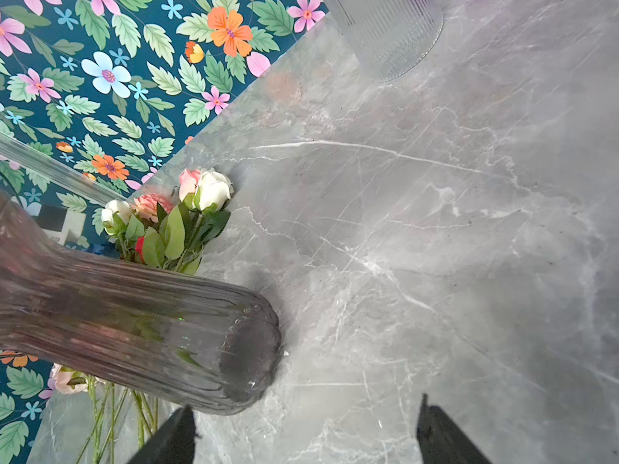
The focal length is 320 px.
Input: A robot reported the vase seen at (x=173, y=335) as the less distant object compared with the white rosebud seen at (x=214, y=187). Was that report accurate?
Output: yes
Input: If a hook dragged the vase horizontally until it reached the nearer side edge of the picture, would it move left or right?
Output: left
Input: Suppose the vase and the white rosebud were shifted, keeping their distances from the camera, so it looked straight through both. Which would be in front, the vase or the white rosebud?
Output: the vase
